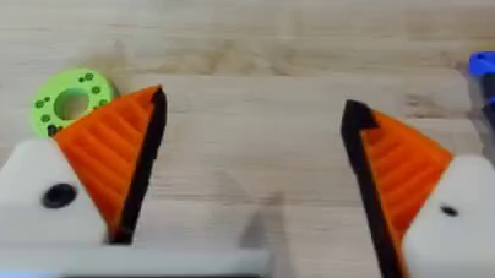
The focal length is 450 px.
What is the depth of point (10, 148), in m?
0.471
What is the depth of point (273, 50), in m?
0.501
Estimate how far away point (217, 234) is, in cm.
41.7
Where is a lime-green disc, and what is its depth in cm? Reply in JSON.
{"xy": [76, 86], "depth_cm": 47.8}
